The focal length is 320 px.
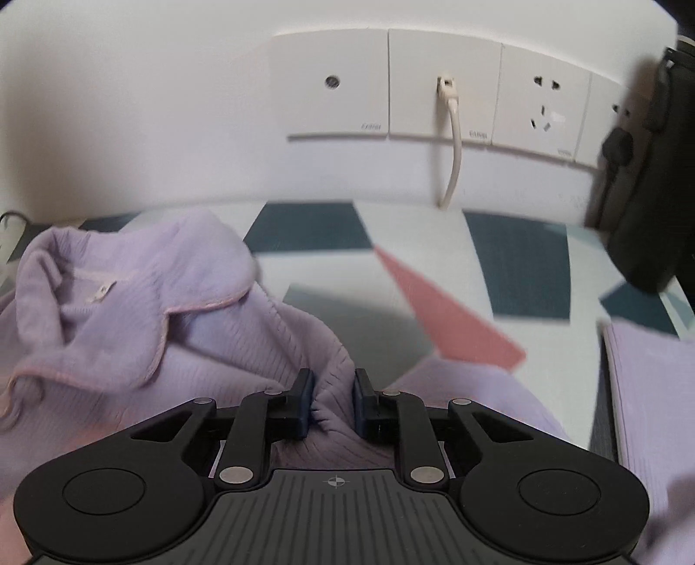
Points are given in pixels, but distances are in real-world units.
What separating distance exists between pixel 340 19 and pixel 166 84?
0.17m

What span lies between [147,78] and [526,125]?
0.34 metres

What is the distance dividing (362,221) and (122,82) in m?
0.28

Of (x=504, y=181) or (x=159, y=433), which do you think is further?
(x=504, y=181)

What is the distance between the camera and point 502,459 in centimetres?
5.6

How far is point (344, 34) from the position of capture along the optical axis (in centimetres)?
18.2

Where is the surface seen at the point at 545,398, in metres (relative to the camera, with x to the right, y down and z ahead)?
(0.123, 0.058, 0.154)

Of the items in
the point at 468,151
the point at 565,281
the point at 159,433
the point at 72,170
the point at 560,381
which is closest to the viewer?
the point at 159,433

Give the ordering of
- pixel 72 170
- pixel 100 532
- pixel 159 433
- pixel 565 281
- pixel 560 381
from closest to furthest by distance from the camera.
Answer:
pixel 100 532, pixel 159 433, pixel 560 381, pixel 565 281, pixel 72 170

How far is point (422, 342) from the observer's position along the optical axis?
18.7cm

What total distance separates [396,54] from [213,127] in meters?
0.17

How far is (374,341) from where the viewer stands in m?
0.19

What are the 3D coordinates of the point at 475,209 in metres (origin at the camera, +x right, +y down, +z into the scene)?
(0.132, -0.082, 0.275)

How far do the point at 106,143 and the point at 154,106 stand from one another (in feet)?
0.29

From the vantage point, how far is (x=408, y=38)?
0.580 feet

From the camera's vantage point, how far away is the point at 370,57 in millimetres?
193

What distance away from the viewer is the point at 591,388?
15.2cm

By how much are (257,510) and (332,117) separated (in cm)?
26.4

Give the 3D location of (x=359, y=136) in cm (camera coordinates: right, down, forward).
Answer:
(2.2, -13.4, 24.8)

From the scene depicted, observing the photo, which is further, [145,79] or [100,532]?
[145,79]

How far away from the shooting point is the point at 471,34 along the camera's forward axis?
164 mm

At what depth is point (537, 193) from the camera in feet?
0.82
